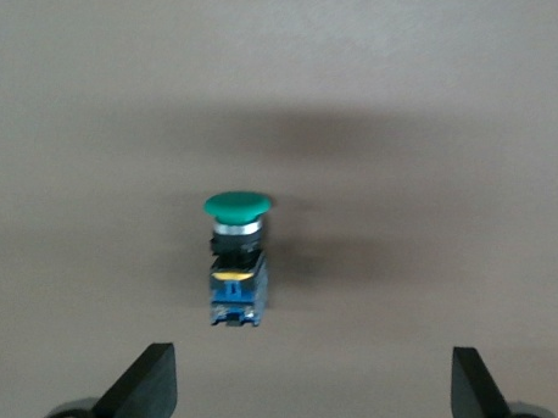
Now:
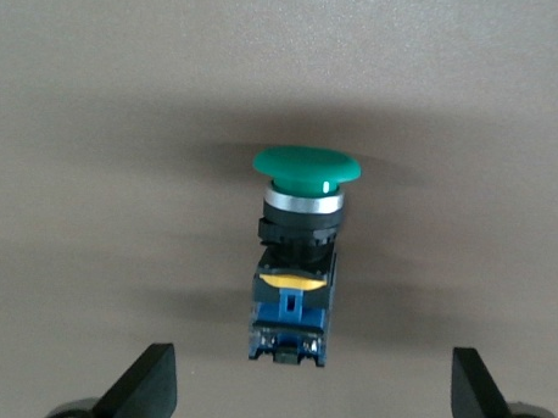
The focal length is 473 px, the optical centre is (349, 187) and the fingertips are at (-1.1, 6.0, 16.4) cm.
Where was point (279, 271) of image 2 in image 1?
[223, 270]
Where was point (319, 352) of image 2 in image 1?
[255, 318]
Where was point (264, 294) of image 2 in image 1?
[216, 284]
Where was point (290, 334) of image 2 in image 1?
[235, 307]
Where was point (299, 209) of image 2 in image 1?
[232, 232]
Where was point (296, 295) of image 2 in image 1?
[235, 283]
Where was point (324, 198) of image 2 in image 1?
[248, 224]
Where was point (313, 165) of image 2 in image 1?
[239, 205]
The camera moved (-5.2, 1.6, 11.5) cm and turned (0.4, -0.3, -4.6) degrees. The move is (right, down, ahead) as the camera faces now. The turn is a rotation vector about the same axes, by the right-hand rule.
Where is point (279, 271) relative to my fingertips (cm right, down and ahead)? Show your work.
Same point in image 1: (223, 270)
Lens distortion: small
With the camera's turn undone = (223, 270) rotated by (-0.4, 0.3, 4.6) degrees = (219, 263)
Disparity in x = 219 - 279 = -60 px
Pixels from centre = 219 - 349 = -130 px
Depth = (focal length × move right - pixels from centre × move ahead) / disparity = (473 × (-5.2) - (-130) × 11.5) / (-60) = (-2459.6 - (-1495)) / (-60) = -964.6 / (-60) = 16.1 cm
Right of the camera = (x - centre x) × depth / focal length = (279 - 349) × 16.1 / 473 = -2.4 cm
Down from the camera = (y - centre y) × depth / focal length = (271 - 187) × 16.1 / 473 = 2.9 cm
Offset = (right, down, depth) - fingertips = (-2.4, 2.9, 16.1) - (-1.1, 6.0, 16.4) = (-1.3, -3.1, -0.3) cm
Is that point where the fingertips would close? no
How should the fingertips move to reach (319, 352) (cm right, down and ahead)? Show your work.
Same point in image 1: (255, 318)
Lens distortion: small
With the camera's turn undone = (255, 318) rotated by (-0.4, 0.3, 4.6) degrees = (247, 314)
Disparity in x = 247 - 319 = -72 px
Pixels from centre = 247 - 349 = -102 px
Depth = (focal length × move right - pixels from centre × move ahead) / disparity = (473 × (-5.2) - (-102) × 11.5) / (-72) = (-2459.6 - (-1173)) / (-72) = -1286.6 / (-72) = 17.9 cm
Right of the camera = (x - centre x) × depth / focal length = (319 - 349) × 17.9 / 473 = -1.1 cm
Down from the camera = (y - centre y) × depth / focal length = (352 - 187) × 17.9 / 473 = 6.2 cm
Offset = (right, down, depth) - fingertips = (-1.1, 6.2, 17.9) - (-1.1, 6.0, 16.4) = (0.0, 0.2, 1.5) cm
Is that point where the fingertips would close? maybe
